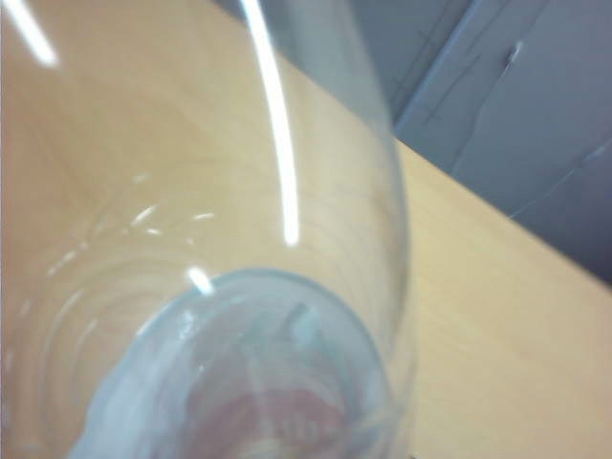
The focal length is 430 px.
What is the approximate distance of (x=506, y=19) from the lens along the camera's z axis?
1431 mm

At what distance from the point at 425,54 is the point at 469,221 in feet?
4.342

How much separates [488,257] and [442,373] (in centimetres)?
16.5

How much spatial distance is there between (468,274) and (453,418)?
0.491ft

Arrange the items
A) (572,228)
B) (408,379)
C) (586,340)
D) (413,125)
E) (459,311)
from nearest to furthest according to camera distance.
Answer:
(408,379) < (459,311) < (586,340) < (572,228) < (413,125)

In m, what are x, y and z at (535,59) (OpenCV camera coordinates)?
(0.736, -0.552, 1.433)

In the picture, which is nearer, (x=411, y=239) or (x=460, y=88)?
(x=411, y=239)

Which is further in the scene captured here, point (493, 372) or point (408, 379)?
point (493, 372)

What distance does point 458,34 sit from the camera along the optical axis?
5.002 feet

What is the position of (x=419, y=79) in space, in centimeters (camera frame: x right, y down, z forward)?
(41.1, -56.5, 166.2)

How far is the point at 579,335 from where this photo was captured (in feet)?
1.326

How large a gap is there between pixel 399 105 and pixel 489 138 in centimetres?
36.9

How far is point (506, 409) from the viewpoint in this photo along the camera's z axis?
315 millimetres

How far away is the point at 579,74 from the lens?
1386mm

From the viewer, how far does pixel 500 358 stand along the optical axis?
34.9cm

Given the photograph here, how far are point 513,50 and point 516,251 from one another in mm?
1253

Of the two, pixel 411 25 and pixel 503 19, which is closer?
pixel 503 19

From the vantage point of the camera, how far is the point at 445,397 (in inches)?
11.96

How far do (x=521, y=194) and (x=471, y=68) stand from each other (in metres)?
0.498

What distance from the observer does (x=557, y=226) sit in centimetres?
160.7

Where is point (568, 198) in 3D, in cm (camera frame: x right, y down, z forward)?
(90.7, -10.5, 154.3)

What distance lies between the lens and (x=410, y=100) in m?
1.715

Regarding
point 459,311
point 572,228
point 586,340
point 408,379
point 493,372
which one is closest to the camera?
point 408,379
